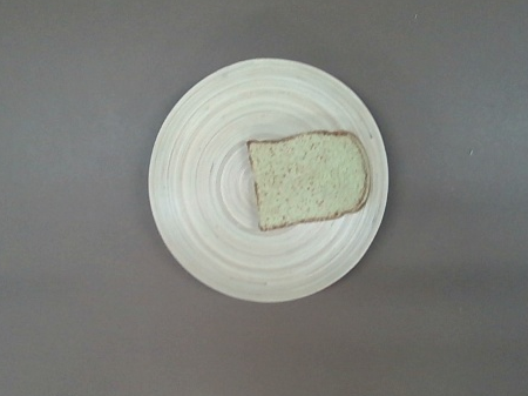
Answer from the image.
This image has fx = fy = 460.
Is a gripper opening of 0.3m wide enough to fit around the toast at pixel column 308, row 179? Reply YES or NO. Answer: YES
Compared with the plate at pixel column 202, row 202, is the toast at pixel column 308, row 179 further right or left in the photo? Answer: right
